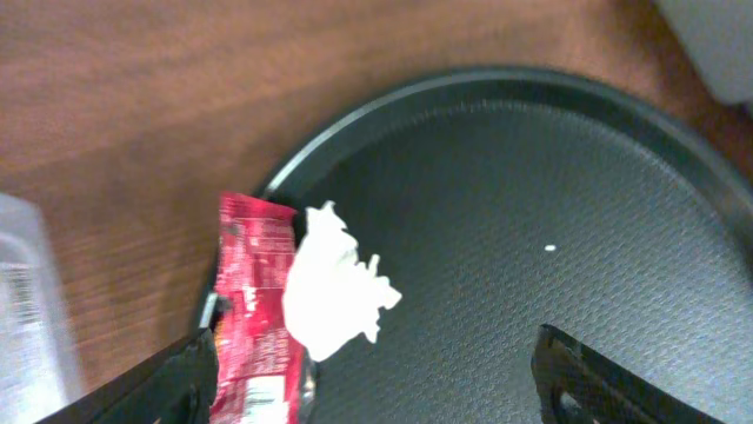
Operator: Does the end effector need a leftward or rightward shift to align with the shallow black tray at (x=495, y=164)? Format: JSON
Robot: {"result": "right"}
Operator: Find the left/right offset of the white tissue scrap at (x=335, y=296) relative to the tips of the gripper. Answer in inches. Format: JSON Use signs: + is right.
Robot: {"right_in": -0.8}
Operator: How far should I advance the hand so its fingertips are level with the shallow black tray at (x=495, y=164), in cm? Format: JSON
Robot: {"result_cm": 15.7}
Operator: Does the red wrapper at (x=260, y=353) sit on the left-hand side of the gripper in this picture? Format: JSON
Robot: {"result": true}
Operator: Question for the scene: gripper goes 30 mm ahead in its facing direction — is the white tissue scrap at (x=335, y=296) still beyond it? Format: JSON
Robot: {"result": true}
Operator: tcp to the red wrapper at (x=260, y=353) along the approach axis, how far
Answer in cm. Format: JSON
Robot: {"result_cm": 6.6}
